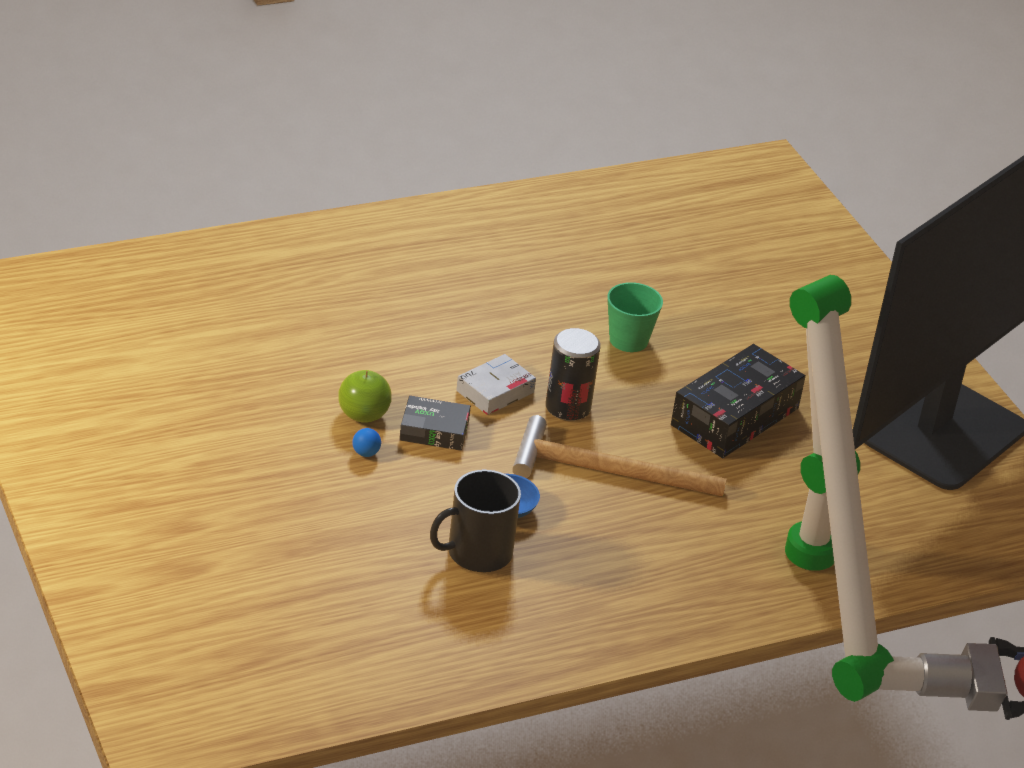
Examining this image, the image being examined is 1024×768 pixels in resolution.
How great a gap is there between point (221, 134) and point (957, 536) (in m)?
2.651

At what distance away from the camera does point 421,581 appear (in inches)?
129.20

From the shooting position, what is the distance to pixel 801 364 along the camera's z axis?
3.731 m

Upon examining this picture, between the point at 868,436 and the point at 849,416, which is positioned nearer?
the point at 849,416

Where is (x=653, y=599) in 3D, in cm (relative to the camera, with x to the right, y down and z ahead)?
(18.6, 28.3, 329.8)

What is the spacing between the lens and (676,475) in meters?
3.465

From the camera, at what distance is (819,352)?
317.0 centimetres

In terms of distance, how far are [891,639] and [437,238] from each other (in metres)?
1.255

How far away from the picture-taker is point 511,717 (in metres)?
3.135

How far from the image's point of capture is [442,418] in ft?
11.496

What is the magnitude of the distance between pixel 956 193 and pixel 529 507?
2.626 metres

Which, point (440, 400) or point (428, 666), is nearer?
point (428, 666)

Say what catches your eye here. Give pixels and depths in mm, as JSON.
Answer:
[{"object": "can", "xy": [572, 374], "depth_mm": 3516}]

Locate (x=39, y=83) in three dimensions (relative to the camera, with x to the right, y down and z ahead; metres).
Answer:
(-1.083, -0.689, 5.746)

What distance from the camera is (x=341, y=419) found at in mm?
3527

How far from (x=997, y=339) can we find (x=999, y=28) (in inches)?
116.17

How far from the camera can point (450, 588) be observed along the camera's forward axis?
129.00 inches

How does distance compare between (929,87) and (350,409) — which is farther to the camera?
(929,87)
